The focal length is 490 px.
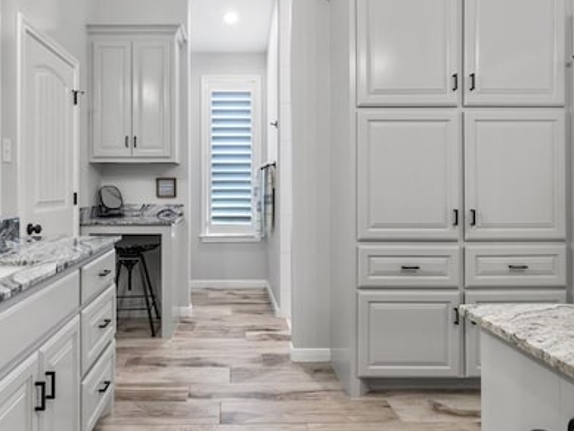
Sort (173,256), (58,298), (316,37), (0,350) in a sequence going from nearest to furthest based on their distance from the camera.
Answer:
(0,350) → (58,298) → (316,37) → (173,256)

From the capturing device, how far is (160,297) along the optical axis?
418 cm

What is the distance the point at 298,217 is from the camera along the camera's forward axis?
3.23 m

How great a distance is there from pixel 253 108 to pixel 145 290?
2.75 metres

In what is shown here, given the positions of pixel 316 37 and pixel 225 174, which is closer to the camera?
pixel 316 37

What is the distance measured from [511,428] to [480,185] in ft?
6.51

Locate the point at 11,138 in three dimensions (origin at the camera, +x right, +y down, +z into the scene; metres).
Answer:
(-1.41, -0.39, 2.32)

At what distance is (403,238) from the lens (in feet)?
9.07

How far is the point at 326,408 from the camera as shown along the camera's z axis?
8.70 feet

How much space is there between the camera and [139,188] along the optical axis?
4.19 metres

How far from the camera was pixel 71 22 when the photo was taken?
3233 mm

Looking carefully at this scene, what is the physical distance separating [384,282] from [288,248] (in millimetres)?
1457

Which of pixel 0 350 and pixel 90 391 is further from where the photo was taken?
pixel 90 391

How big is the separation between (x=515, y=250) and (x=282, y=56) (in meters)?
2.22

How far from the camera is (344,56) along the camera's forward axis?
276 cm

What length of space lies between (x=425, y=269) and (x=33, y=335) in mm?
2047

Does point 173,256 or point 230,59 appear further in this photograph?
point 230,59

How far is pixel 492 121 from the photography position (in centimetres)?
275

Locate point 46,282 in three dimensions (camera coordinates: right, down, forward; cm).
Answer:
(-78, 22, 152)

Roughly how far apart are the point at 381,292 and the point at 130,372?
5.24ft

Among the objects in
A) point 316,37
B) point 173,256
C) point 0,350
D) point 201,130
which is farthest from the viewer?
point 201,130

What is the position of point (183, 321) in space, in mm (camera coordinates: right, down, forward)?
(-902, 904, 4189)

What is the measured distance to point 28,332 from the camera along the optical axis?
1.38m
